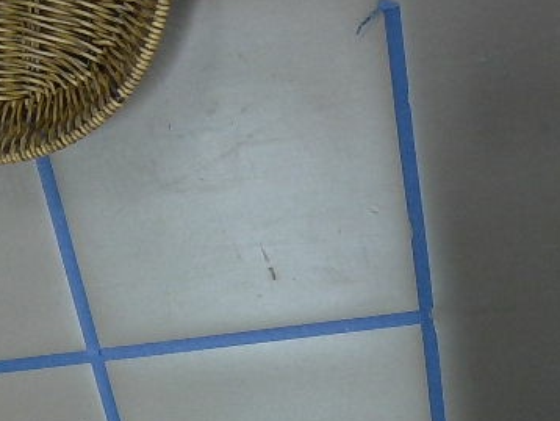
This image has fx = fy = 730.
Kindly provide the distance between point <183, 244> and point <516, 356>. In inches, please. 9.6
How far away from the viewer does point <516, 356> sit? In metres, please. 0.494
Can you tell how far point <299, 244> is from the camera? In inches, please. 19.5
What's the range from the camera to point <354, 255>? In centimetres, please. 49.2
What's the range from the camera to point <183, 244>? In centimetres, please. 50.7
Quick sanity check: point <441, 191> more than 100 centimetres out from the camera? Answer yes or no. No
